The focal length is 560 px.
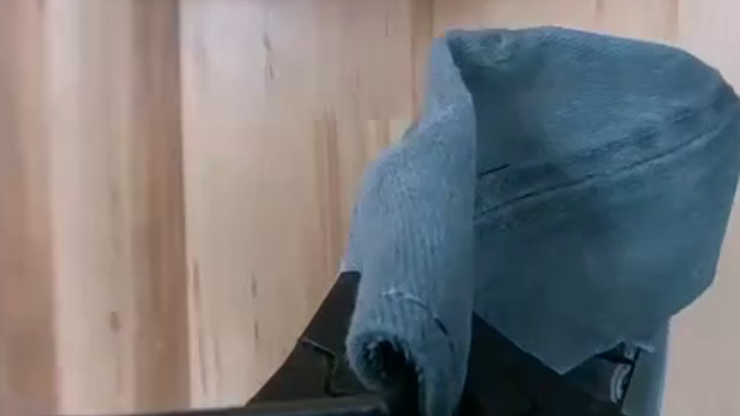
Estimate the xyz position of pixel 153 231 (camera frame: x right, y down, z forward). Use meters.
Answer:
(-0.080, 0.009, 0.205)

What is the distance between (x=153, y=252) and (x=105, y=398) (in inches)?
2.18

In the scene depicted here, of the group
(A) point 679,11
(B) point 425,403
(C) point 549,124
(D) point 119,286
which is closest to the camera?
(B) point 425,403

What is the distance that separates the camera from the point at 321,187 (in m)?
0.222

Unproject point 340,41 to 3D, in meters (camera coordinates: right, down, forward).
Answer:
(-0.012, -0.067, 0.224)

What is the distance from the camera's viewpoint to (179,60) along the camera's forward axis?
20.7 cm

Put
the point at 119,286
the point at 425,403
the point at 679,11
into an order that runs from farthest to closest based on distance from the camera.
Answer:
the point at 679,11 > the point at 119,286 > the point at 425,403

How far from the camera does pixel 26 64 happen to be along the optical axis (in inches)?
7.61

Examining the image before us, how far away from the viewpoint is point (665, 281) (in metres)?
0.132

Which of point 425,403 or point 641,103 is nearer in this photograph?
point 425,403

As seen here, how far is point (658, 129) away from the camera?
0.123m

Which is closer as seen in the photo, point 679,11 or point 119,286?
point 119,286

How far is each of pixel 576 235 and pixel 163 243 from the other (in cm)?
14.8

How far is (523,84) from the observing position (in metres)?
0.117

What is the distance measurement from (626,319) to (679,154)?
40 millimetres

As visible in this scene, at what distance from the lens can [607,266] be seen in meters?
0.127

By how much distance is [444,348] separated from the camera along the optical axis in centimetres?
6.7

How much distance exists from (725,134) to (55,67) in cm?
20.8

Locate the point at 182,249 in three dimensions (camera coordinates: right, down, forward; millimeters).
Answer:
(-70, 15, 208)

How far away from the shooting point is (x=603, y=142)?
0.120 m

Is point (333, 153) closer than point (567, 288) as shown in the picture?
No

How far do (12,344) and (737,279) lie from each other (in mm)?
323
